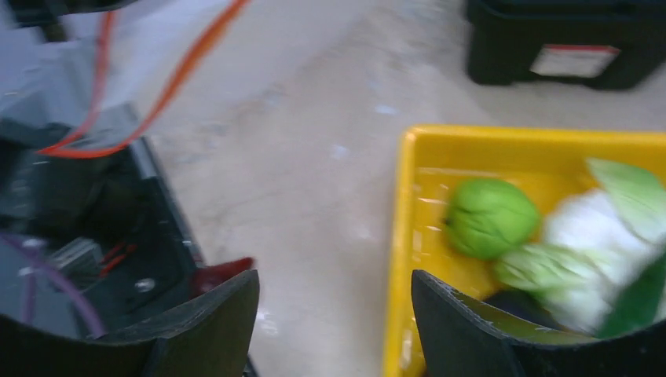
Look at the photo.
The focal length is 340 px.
Operator: In the approach direction, what's the distance between the fingertips and the dark red wrinkled toy food at (x=211, y=275)? A rough figure will do.
Robot: Approx. 110 mm.
Operator: Where does the dark red wrinkled toy food at (x=211, y=275) sit, left or right, with respect to the gripper?
Robot: Left.
